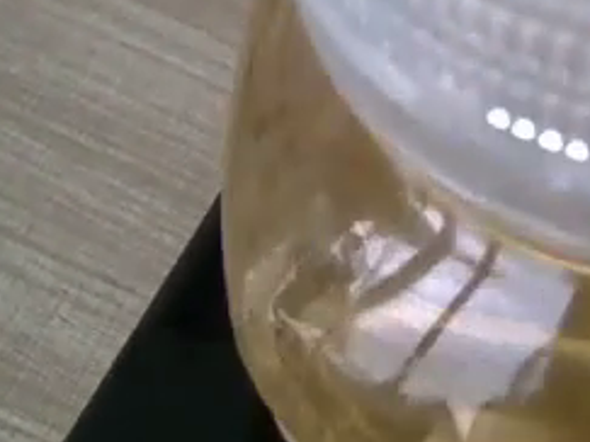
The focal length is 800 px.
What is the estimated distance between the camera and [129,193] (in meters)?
0.209

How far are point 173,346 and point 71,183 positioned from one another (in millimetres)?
131

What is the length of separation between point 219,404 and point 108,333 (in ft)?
0.401

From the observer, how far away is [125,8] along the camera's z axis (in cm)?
22.6

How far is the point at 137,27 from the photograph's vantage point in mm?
223

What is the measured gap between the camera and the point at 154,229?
205 millimetres

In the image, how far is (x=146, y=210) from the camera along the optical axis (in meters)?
0.207

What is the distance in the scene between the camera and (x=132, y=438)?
0.082 m

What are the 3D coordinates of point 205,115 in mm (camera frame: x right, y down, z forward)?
(-22, -27, 212)

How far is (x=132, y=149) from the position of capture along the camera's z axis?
21.2 centimetres

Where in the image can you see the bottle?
(588,312)

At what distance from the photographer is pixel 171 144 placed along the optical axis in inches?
8.31

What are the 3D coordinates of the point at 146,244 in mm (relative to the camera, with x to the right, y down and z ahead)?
(-34, 5, 204)
